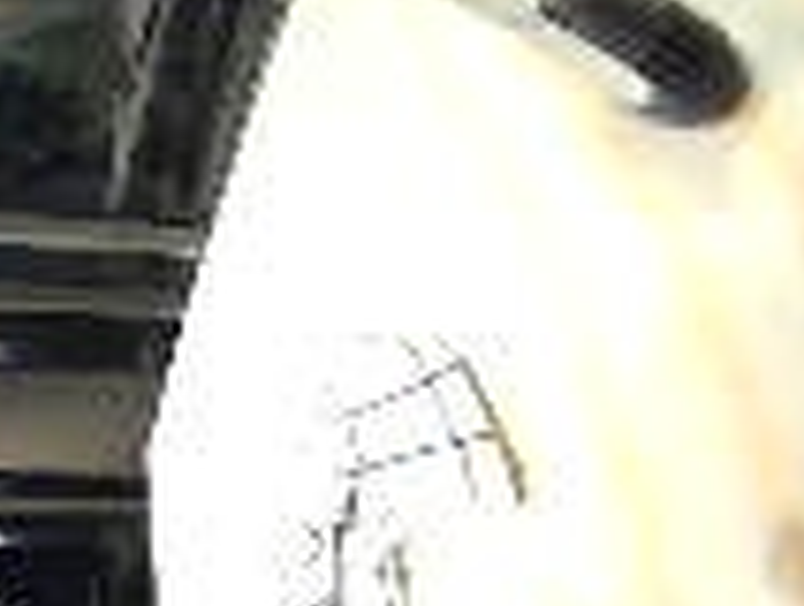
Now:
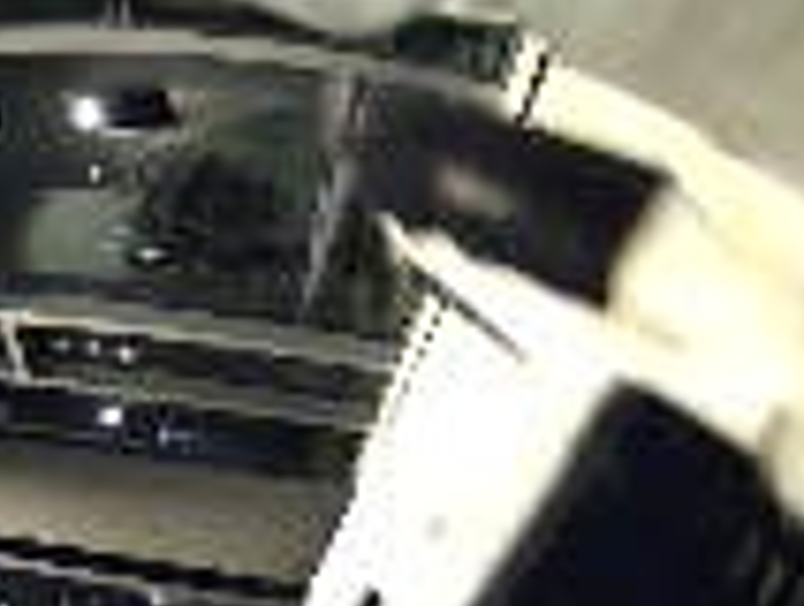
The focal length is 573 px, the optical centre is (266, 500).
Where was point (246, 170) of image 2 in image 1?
[43, 79]
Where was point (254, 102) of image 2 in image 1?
[46, 10]
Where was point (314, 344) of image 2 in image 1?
[125, 235]
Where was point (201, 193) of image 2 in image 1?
out of view
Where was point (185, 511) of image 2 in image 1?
[14, 418]
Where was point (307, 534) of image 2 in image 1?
[135, 423]
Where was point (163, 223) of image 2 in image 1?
out of view
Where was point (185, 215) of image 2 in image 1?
out of view
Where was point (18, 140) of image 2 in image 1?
out of view
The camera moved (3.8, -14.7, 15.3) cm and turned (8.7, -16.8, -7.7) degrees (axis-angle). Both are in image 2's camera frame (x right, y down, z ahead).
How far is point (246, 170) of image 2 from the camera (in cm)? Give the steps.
Same point in image 1: (43, 79)
Lens distortion: too large to triangulate
Estimated depth ≈ 442.9 cm
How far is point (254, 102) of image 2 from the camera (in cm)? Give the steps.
Same point in image 1: (46, 10)
Lens distortion: too large to triangulate
Estimated depth ≈ 431.1 cm
